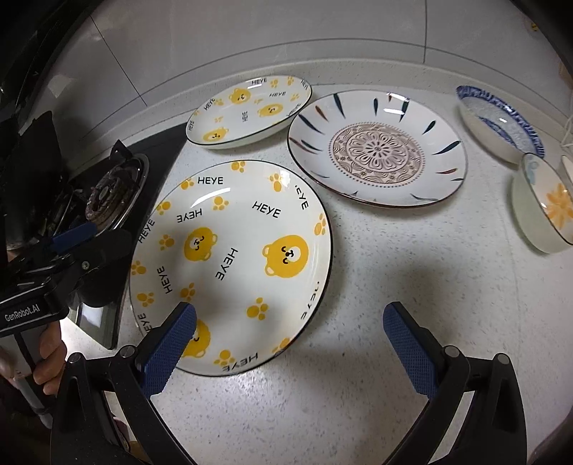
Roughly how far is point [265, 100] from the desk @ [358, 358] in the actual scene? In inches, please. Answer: 16.0 inches.
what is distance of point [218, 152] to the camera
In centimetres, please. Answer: 29.7 centimetres.
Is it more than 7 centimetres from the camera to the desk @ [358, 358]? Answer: Yep.
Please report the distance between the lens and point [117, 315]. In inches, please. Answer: 8.3 inches.
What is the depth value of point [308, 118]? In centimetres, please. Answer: 25.0 centimetres.
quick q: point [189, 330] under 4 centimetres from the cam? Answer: Nope.
